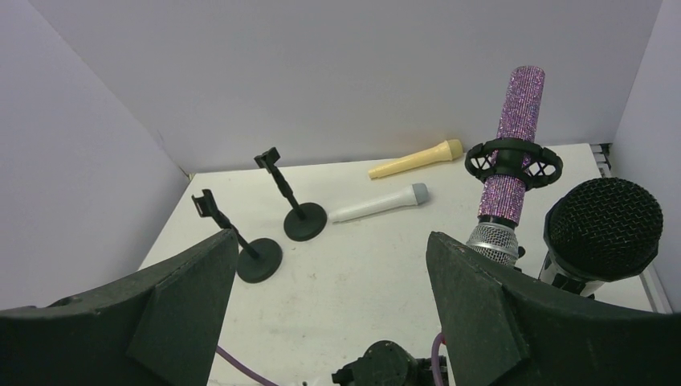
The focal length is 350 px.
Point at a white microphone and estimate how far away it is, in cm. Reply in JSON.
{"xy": [409, 196], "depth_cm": 77.4}
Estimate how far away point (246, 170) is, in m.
1.081
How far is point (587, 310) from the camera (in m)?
0.062
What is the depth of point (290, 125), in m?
0.920
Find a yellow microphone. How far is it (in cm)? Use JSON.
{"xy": [447, 150], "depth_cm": 82.5}
